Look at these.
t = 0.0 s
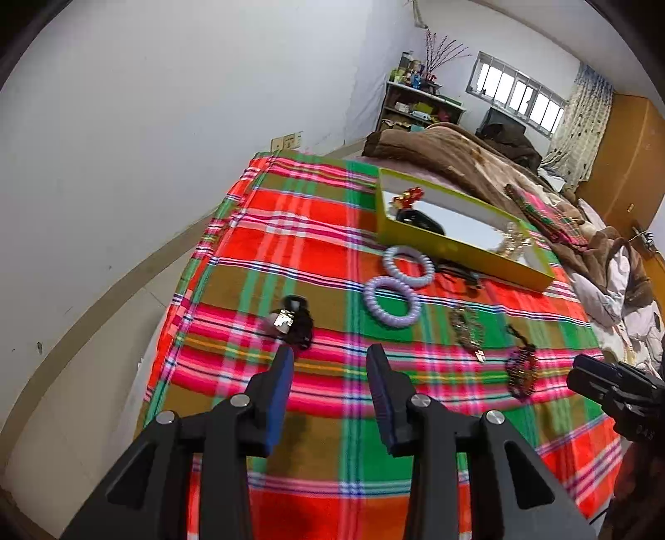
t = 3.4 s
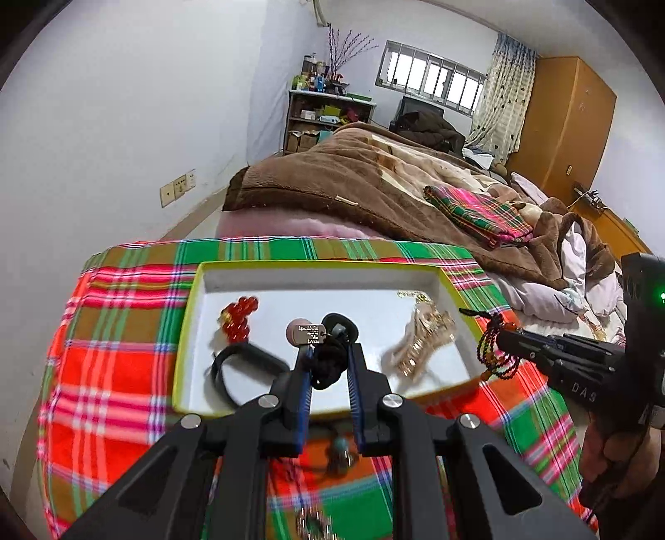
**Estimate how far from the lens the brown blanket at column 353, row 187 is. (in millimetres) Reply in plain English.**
From the look of it, the brown blanket at column 353, row 187 is 479 mm from the camera.

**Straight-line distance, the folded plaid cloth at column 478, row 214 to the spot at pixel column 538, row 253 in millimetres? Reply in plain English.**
The spot at pixel column 538, row 253 lies at a distance from the folded plaid cloth at column 478, row 214 of about 258 mm.

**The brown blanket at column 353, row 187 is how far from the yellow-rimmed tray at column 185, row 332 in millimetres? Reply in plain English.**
The actual distance between the yellow-rimmed tray at column 185, row 332 and the brown blanket at column 353, row 187 is close to 414 mm.

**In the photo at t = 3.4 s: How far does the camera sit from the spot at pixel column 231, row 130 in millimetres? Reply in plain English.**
From where the picture was taken, the spot at pixel column 231, row 130 is about 1182 mm away.

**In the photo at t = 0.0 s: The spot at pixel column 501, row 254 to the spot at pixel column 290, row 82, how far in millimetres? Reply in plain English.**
The real-world distance between the spot at pixel column 501, row 254 and the spot at pixel column 290, row 82 is approximately 1114 mm.

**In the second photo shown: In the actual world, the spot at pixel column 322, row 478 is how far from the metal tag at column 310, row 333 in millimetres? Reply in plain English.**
A straight line from the spot at pixel column 322, row 478 to the metal tag at column 310, row 333 would be 115 mm long.

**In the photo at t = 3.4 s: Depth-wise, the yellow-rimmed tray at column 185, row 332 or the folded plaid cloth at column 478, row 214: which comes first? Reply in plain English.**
Between the folded plaid cloth at column 478, row 214 and the yellow-rimmed tray at column 185, row 332, the nearer to the camera turns out to be the yellow-rimmed tray.

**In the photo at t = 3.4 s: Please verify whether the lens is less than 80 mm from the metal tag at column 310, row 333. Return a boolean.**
False

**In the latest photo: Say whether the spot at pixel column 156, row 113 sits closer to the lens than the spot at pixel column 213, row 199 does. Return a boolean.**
True

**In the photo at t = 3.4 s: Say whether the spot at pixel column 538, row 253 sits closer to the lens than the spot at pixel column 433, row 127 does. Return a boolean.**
True

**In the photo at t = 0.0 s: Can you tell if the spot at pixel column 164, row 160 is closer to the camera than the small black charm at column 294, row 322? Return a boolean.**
False

